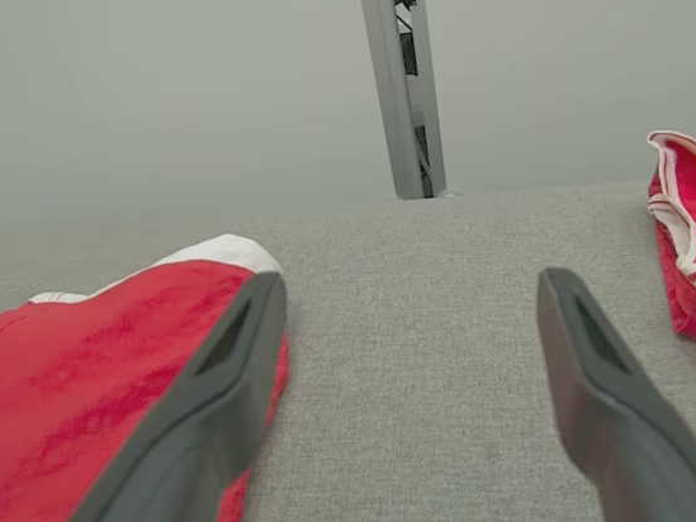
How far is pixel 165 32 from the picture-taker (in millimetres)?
678

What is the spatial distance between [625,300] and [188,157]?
0.579m

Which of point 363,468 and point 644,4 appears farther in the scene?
point 644,4

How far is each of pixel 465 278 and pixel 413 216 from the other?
10.1cm

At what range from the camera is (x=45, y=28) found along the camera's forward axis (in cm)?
69.6

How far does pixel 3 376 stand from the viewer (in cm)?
27.7

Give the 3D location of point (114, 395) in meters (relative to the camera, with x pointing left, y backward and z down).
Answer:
(0.091, -0.262, 0.052)

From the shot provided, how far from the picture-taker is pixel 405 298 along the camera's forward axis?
335 mm

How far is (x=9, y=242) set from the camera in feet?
1.840

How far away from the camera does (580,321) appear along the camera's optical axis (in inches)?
3.55

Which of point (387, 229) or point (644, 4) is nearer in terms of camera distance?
point (387, 229)

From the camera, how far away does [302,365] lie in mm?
303

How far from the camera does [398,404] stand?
270 mm

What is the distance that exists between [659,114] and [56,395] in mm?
612

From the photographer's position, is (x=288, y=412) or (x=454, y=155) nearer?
(x=288, y=412)

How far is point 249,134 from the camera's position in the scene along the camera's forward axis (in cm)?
72.7

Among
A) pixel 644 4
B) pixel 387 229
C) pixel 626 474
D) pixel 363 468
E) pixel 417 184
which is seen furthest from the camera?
pixel 417 184

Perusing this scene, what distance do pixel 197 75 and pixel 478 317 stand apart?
0.512 metres

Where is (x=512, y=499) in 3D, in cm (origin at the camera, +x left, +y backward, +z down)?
(-5.7, -22.3, 8.2)

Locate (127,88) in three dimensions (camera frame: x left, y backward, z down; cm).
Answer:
(25.3, -72.0, -19.8)

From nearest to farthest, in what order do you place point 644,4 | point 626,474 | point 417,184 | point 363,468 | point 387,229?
1. point 626,474
2. point 363,468
3. point 387,229
4. point 644,4
5. point 417,184

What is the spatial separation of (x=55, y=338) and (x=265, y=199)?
0.487m

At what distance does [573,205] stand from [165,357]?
0.268 metres
